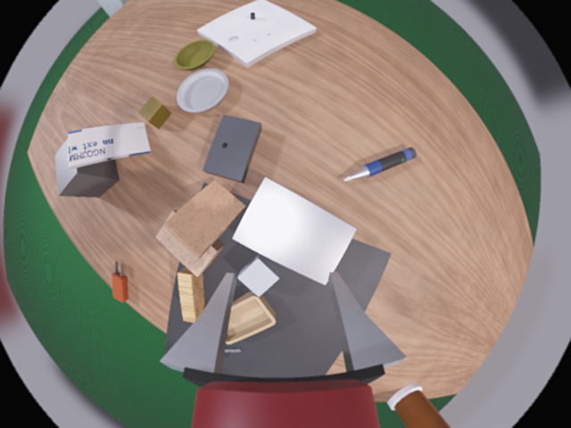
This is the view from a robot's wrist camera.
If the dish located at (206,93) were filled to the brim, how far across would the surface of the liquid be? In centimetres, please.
6.3
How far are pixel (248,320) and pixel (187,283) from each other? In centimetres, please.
9.4
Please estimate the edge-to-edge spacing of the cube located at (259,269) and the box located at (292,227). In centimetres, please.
0.6
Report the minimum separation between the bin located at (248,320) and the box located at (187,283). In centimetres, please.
0.9
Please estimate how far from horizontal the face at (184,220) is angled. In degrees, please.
37
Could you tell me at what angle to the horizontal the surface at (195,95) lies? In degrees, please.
0
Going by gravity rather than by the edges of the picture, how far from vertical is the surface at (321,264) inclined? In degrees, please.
90
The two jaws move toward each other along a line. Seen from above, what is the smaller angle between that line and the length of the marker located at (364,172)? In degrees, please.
23
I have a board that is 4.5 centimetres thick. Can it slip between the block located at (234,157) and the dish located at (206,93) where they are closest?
No
